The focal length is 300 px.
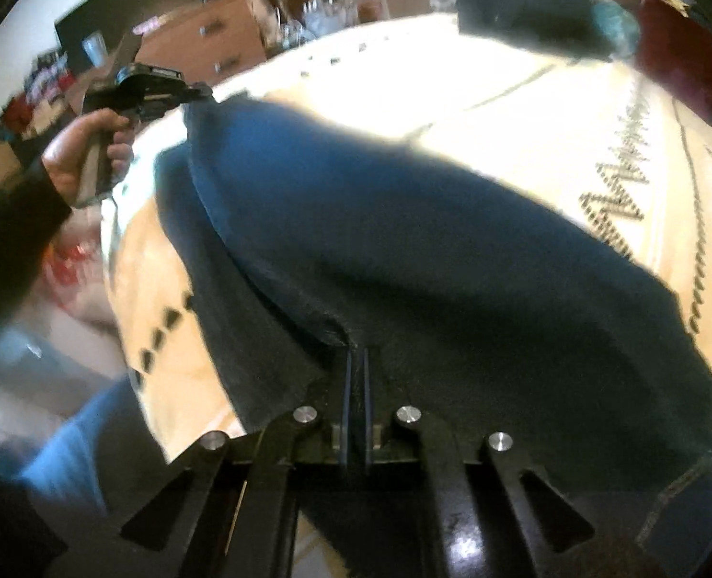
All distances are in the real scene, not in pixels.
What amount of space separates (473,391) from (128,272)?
311 millimetres

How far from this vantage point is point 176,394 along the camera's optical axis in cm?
16.4

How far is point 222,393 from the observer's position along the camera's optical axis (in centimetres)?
15.7

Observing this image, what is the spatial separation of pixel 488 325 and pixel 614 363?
0.296 feet

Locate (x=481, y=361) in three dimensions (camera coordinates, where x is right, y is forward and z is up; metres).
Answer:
(0.065, 0.141, -0.037)

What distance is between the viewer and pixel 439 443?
0.228 feet

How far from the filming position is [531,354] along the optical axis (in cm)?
13.9

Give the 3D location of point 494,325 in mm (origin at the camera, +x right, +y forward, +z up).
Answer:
(74, 147, -19)

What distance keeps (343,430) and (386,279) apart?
0.100 m

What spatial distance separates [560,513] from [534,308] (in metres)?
0.126

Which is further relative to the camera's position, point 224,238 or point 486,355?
point 224,238

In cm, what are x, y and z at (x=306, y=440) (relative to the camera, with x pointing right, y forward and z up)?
(-1.4, 7.5, -4.2)

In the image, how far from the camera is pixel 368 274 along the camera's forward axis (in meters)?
0.168

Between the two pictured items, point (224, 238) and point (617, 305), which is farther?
point (224, 238)

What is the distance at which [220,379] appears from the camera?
0.531 feet

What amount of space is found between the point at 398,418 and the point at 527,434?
9.3 cm

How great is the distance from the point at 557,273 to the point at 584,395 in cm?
7.7

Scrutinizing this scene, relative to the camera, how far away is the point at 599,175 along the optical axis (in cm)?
21.0

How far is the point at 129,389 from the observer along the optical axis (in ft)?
0.590

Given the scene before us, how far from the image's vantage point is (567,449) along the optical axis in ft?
0.367
